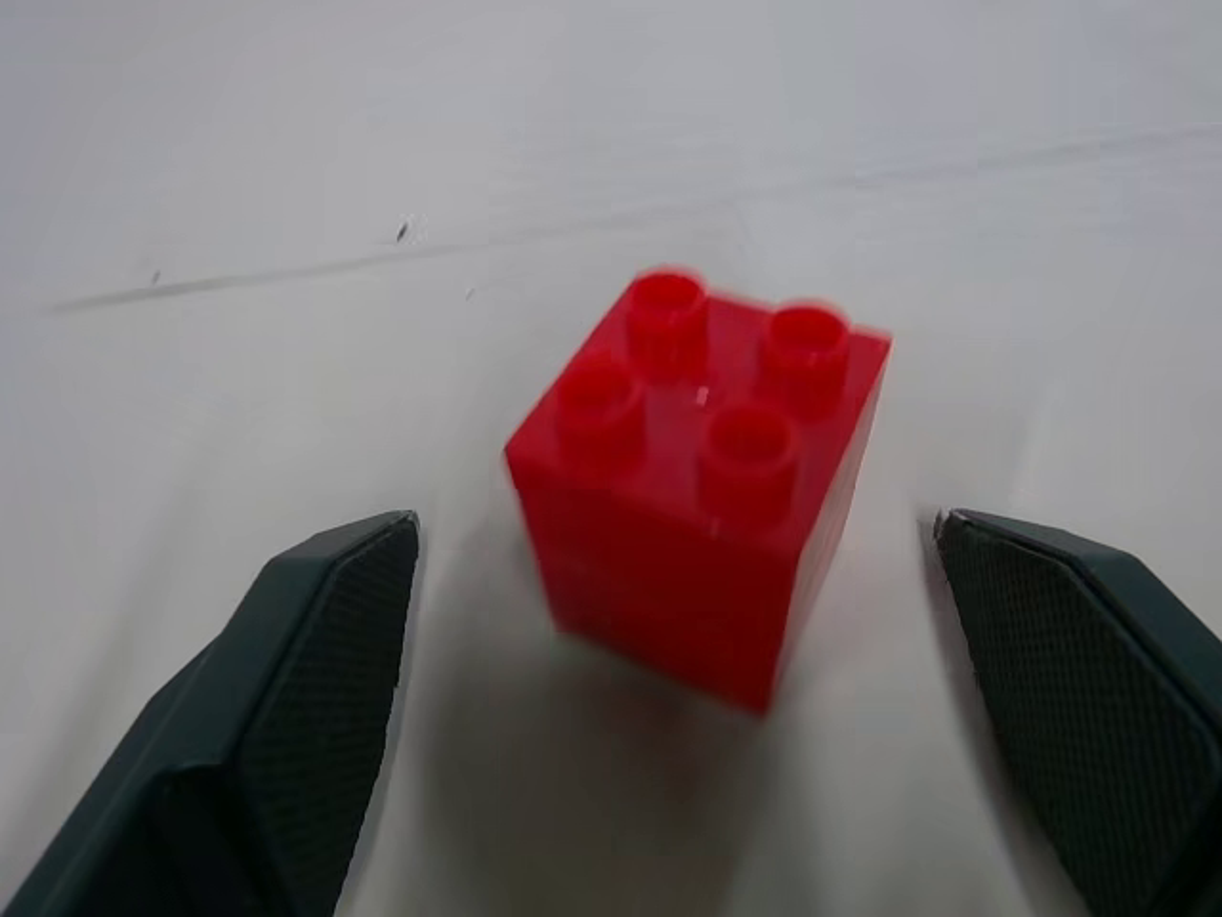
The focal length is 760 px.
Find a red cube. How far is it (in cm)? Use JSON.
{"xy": [684, 463], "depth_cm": 7.2}
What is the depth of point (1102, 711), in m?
0.067
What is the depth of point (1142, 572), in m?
0.070
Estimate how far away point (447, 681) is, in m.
0.094
